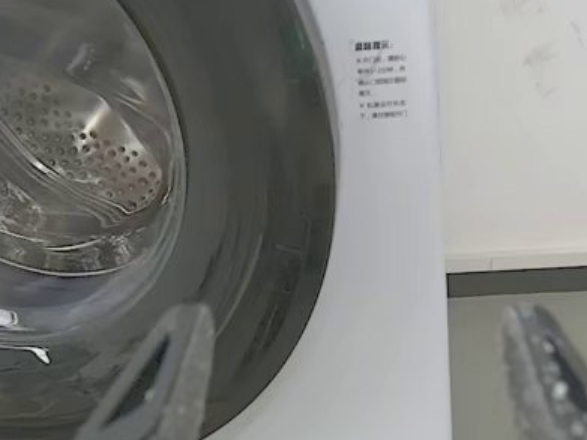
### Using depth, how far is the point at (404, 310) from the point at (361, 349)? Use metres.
I'd say 0.046 m.

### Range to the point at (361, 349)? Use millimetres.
The camera is 533 mm from the point at (361, 349).

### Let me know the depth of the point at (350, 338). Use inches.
Somewhere near 20.8 in.

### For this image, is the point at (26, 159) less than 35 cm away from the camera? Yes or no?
No

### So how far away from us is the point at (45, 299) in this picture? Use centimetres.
Depth: 57.3 cm.

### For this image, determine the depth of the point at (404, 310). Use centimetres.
51.3 cm from the camera.

